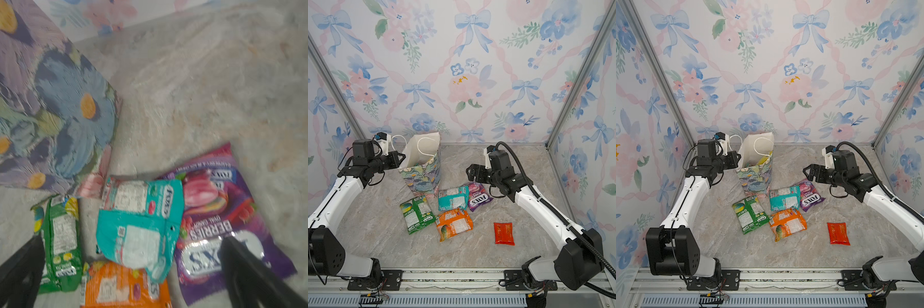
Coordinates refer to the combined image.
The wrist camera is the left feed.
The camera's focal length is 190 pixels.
Operator: Fingertips to the orange plastic pouch at (123, 289): how far? No need to be exact. Spell it out.
Robot: Twenty-four centimetres.
Operator: Which is closer to the manipulator's fingertips, the crumpled teal plastic pouch at (140, 227) or the green plastic pouch at (61, 239)?
Robot: The crumpled teal plastic pouch.
